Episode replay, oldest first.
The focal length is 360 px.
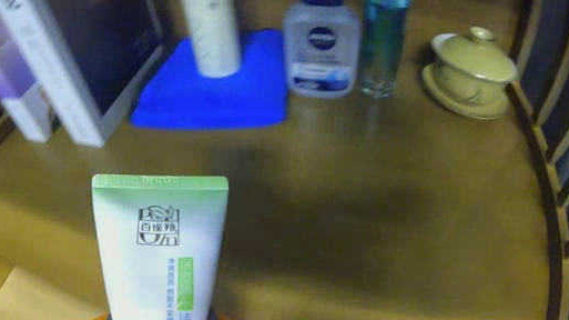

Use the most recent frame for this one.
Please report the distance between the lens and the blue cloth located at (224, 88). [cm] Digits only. 29.9
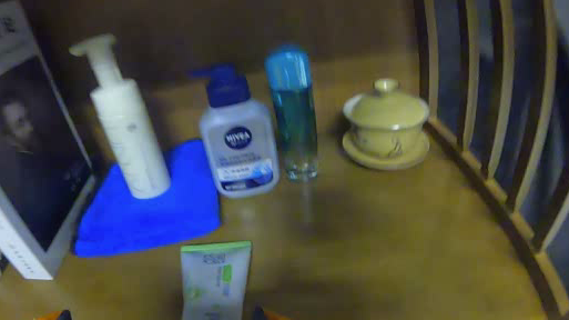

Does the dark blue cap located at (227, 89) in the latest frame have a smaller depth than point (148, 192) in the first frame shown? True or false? False
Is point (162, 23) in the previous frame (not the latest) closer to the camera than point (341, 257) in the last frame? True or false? False
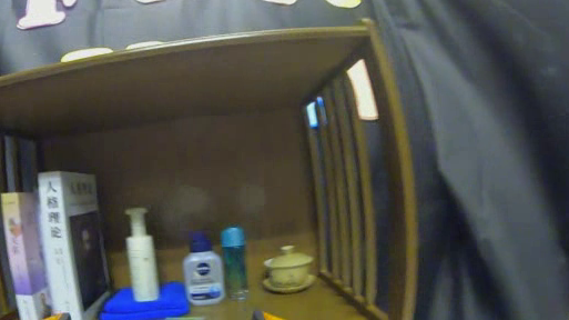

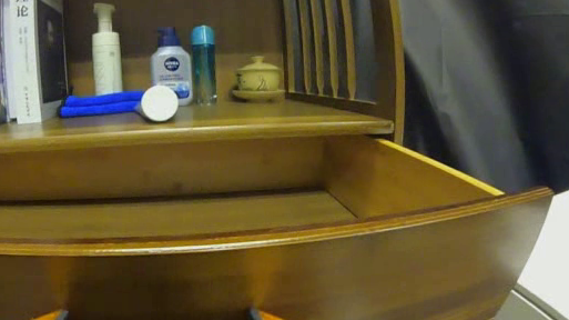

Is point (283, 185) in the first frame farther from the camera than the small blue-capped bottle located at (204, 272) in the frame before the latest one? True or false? False
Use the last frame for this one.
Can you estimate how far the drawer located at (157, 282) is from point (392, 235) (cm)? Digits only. 10.3
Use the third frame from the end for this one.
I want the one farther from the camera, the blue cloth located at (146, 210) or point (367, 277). blue cloth located at (146, 210)
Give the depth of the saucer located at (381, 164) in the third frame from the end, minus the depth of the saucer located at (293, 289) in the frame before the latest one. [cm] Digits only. -23.5
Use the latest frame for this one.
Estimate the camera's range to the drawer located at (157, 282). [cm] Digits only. 12.7
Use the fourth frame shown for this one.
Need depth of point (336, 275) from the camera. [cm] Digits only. 15.2
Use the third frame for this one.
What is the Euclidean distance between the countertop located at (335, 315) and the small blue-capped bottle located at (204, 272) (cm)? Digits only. 21.4
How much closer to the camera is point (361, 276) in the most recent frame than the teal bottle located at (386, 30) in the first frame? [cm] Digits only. 10.0
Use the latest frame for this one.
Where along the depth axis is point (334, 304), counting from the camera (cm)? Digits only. 15.6
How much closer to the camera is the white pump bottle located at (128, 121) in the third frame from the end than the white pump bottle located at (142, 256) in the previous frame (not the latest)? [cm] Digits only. 23.7
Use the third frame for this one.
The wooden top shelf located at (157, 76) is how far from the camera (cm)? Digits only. 42.1
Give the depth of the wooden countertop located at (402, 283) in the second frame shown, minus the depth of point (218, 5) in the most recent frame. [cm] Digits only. -38.6
